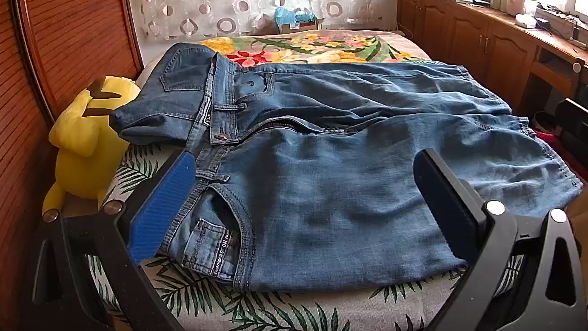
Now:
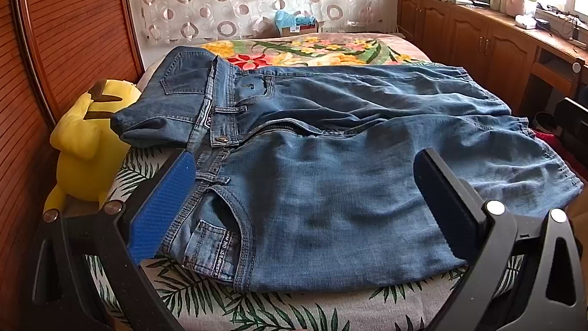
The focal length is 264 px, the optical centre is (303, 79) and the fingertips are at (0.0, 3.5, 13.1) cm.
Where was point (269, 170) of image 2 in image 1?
[269, 168]
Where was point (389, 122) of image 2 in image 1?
[390, 121]
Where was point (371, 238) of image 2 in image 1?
[371, 237]
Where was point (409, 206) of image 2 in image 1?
[409, 205]
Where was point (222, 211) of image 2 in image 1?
[222, 209]
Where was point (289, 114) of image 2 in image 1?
[289, 111]
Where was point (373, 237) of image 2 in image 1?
[374, 236]
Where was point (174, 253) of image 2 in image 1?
[173, 252]
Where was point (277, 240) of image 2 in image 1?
[277, 239]
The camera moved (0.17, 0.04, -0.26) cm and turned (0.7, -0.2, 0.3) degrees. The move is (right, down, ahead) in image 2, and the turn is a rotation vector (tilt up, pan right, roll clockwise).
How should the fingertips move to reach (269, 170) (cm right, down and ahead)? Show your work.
Same point in image 1: (269, 168)
Lens distortion: small
With the camera's turn undone = (269, 168) rotated by (-0.7, 0.2, -0.3) degrees = (270, 172)
Disparity in y = 172 - 170 = 2 px, too small to triangulate
Depth: about 28.6 cm
Right of the camera: about -3.8 cm
Down from the camera: about 10.2 cm
Offset = (right, down, depth) - fingertips = (-3.8, 10.2, 28.6) - (0.0, 3.5, 13.1) = (-3.8, 6.7, 15.5) cm
Between the fingers? no
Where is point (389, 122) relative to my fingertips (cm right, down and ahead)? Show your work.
Same point in image 1: (390, 121)
Lens distortion: small
With the camera's turn undone = (390, 121) rotated by (-0.7, 0.2, -0.3) degrees = (391, 124)
Disparity in x = 391 - 389 = 2 px, too small to triangulate
Depth: about 33.6 cm
Right of the camera: about 11.5 cm
Down from the camera: about 5.7 cm
Offset = (right, down, depth) - fingertips = (11.5, 5.7, 33.6) - (0.0, 3.5, 13.1) = (11.5, 2.2, 20.5) cm
Between the fingers? no
